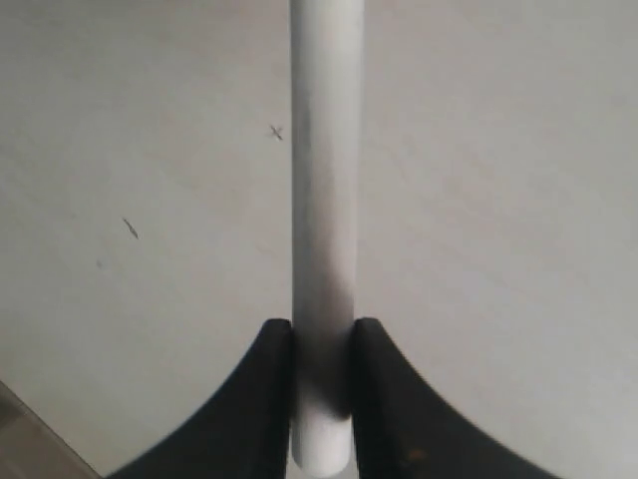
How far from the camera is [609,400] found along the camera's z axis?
25.0cm

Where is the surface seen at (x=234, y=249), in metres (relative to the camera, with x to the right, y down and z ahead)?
(-0.048, 0.017, 0.283)

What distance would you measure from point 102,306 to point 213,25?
181 mm

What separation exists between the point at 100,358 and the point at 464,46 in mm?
280

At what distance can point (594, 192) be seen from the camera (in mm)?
239

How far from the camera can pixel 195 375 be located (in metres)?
0.30

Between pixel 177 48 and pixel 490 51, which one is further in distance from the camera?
pixel 177 48

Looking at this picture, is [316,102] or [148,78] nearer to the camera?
[316,102]

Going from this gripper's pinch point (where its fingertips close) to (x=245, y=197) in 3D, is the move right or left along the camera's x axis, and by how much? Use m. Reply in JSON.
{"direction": "left", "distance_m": 0.042}

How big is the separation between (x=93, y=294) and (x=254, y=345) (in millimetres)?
243

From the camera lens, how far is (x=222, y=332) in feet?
0.96

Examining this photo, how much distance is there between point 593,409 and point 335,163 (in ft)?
0.77

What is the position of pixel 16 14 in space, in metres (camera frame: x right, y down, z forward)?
(-0.177, -0.121, 0.292)

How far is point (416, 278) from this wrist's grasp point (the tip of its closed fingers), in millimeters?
152

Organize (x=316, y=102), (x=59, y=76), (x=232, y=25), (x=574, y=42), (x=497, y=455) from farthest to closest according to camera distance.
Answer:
(x=59, y=76)
(x=232, y=25)
(x=574, y=42)
(x=316, y=102)
(x=497, y=455)

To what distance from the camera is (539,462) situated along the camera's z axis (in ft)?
0.86

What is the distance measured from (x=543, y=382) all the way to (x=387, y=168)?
137 millimetres

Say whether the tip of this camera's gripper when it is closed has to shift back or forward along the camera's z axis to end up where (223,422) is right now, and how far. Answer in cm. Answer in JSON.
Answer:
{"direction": "back", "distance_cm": 4.6}

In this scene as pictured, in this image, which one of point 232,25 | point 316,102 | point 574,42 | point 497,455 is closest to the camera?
point 497,455

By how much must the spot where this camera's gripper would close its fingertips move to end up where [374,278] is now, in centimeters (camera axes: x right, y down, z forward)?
(2.9, -0.2, 14.7)

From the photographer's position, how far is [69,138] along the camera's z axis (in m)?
0.30

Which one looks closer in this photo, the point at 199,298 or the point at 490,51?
the point at 490,51

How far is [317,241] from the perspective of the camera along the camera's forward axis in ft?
0.33

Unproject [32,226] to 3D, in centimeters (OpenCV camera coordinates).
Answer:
(-17.8, 0.3, 31.0)

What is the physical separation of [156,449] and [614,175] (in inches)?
9.45

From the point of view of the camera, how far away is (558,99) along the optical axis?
0.24 m

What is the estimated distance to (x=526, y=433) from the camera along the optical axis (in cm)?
26.1
